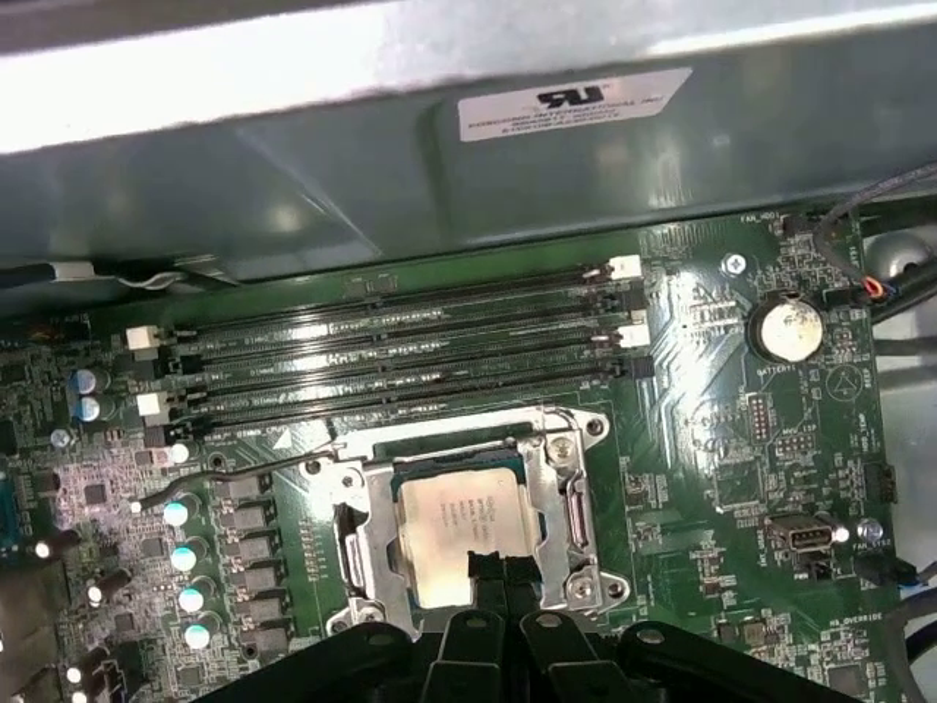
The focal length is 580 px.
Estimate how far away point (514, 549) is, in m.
0.188
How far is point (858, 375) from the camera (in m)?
0.193
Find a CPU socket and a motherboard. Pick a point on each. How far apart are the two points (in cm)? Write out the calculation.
CPU socket: at (425, 494), depth: about 18.7 cm
Motherboard: at (258, 469), depth: about 19.3 cm
Difference across the image: about 5.7 cm
Depth difference = 19.3 - 18.7 = 0.6 cm
Distance = sqrt(difference across the image^2 + depth difference^2) = sqrt(5.7^2 + 0.6^2) = 5.7 cm
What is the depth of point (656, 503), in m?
0.195
